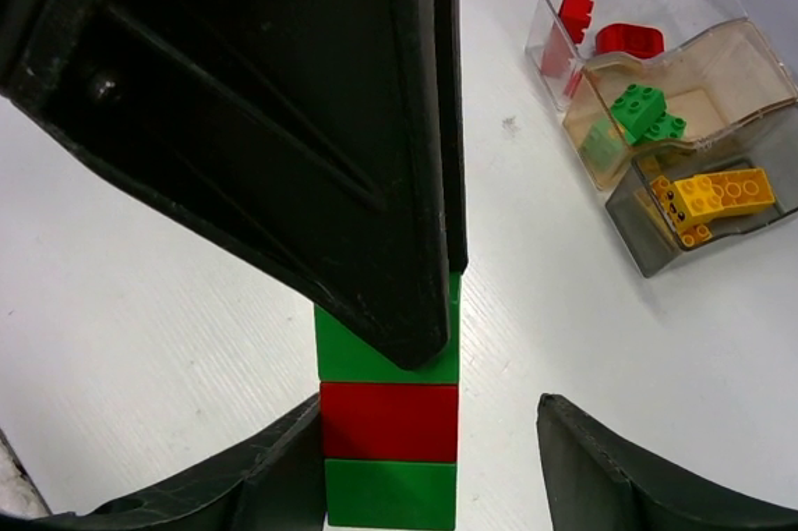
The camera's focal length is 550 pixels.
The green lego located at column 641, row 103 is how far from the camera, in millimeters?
Roughly 434 mm from the viewpoint.

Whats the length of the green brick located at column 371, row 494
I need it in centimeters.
Maybe 3 cm.

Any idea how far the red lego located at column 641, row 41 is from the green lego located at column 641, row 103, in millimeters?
Close to 85 mm.

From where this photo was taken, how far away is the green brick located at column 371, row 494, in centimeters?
Somewhere near 13 cm.

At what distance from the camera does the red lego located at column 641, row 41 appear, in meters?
It's 0.48 m away.

